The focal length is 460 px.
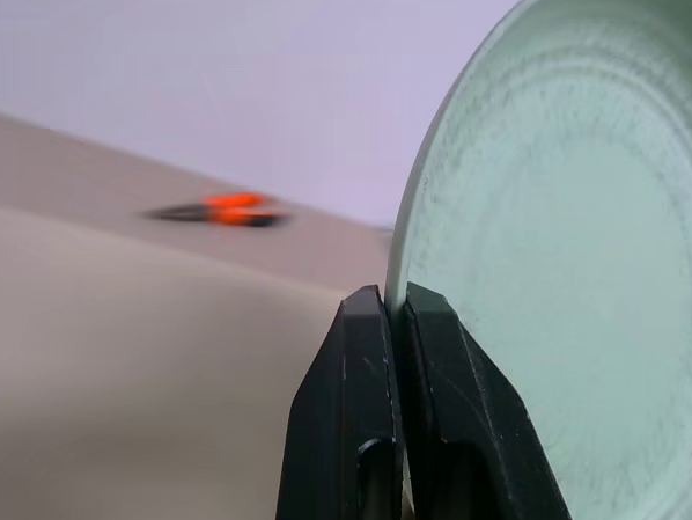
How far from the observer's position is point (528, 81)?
0.13 meters

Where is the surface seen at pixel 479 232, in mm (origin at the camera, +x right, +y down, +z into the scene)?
(36, -7, 125)

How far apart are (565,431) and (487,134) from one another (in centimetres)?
9.2

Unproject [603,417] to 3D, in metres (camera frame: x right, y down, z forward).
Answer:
(0.083, 0.051, 0.148)

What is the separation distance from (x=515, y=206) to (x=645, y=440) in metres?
0.10

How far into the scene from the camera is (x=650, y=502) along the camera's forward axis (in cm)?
16.1

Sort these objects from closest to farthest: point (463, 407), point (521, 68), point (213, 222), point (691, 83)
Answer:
point (463, 407) → point (521, 68) → point (691, 83) → point (213, 222)

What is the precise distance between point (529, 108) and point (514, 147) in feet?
0.04

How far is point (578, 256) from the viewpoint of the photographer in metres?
0.14

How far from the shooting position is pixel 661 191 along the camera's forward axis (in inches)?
6.50

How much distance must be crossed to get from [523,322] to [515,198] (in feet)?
0.12

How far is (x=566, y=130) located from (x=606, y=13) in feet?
0.12

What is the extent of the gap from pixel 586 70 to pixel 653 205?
2.24 inches

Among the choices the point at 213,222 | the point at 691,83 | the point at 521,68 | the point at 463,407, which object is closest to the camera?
the point at 463,407

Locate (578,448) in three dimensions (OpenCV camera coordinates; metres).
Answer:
(0.072, 0.059, 0.143)

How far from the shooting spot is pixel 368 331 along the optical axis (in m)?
0.08

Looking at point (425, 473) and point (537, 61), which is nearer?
point (425, 473)

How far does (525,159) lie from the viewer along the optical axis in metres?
0.13

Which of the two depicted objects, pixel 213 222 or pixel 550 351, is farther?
pixel 213 222

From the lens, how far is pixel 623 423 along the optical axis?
153 millimetres

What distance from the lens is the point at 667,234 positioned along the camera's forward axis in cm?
16.7

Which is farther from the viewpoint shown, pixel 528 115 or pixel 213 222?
pixel 213 222

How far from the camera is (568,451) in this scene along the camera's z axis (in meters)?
0.14
